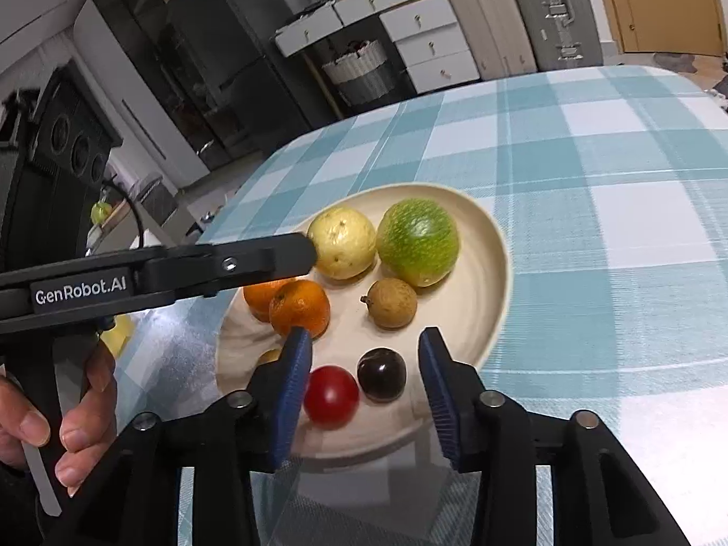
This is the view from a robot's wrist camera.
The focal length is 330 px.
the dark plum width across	2.3 cm
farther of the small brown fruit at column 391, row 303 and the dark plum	the small brown fruit
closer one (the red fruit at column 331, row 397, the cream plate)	the red fruit
